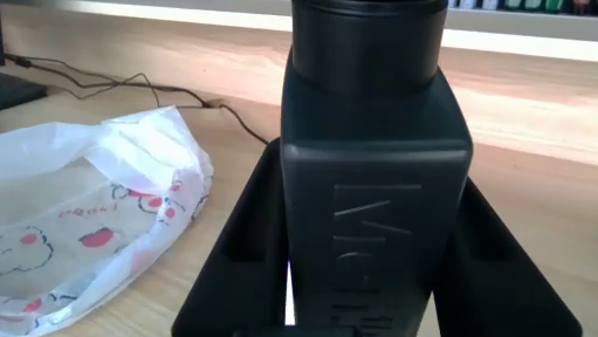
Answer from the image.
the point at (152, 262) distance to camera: 36 centimeters
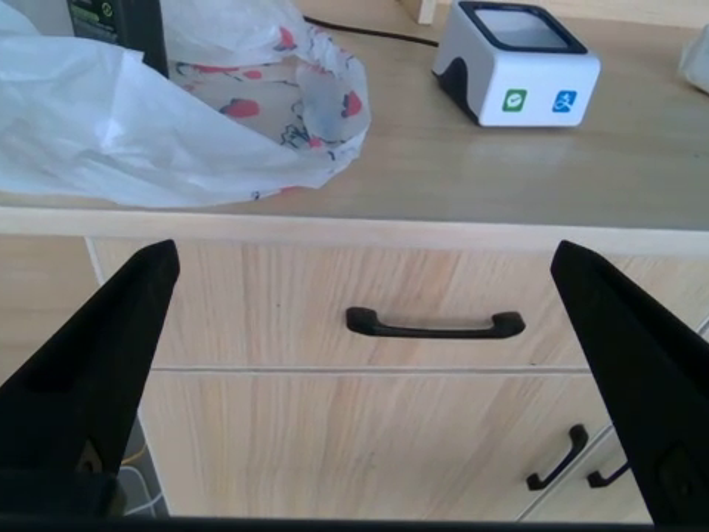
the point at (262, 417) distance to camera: 45 centimeters
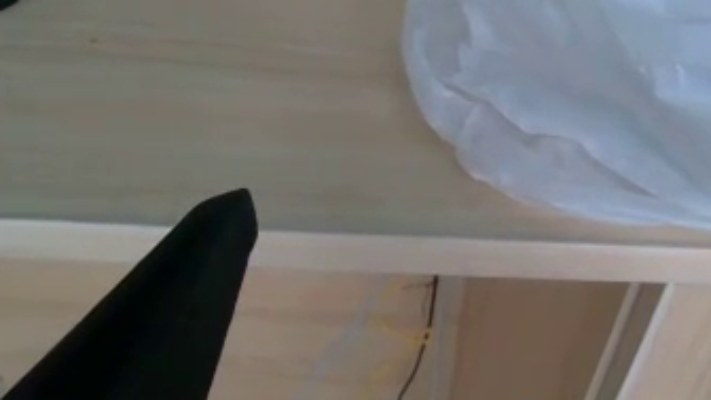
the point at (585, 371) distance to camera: 37 centimeters
